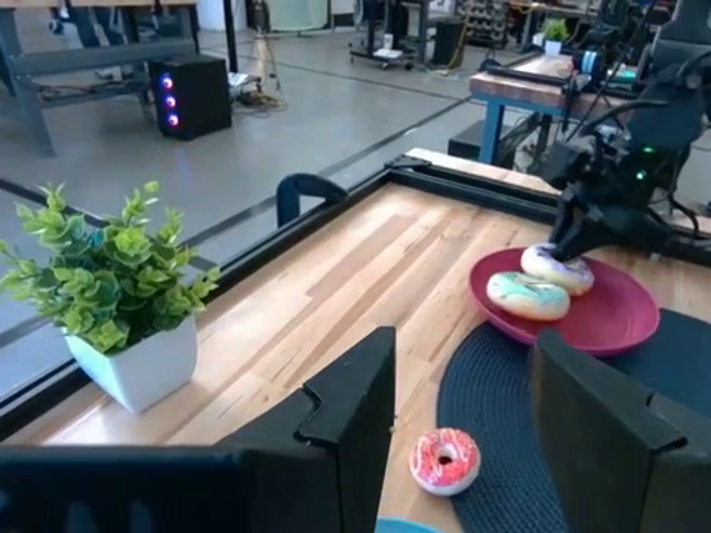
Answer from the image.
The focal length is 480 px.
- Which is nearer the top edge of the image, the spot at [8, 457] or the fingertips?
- the fingertips
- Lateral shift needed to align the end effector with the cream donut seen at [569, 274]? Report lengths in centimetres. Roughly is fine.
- right 15 cm
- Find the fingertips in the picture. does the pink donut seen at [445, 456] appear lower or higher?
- lower
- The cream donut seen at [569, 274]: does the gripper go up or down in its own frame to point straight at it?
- down
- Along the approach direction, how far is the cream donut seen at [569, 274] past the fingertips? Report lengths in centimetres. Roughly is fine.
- 40 cm
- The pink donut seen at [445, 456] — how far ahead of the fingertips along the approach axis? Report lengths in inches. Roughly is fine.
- 7 in
